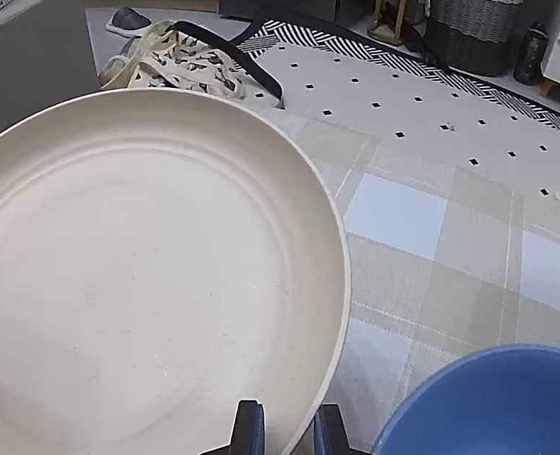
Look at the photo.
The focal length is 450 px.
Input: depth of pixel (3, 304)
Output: 15.7 cm
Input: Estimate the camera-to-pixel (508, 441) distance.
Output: 17.8 cm
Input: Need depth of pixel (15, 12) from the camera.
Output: 37.9 cm
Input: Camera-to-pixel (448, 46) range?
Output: 137.8 cm
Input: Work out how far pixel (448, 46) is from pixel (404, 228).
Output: 131.6 cm
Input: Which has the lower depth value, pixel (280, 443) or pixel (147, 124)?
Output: Pixel (280, 443)
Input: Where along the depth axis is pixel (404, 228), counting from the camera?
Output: 33.4 cm
